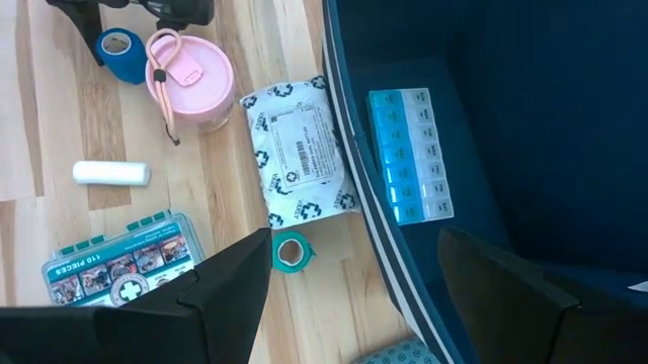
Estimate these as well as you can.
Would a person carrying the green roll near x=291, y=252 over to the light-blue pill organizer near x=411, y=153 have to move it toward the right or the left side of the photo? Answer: Right
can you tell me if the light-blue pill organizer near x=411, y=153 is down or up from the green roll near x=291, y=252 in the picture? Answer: Up
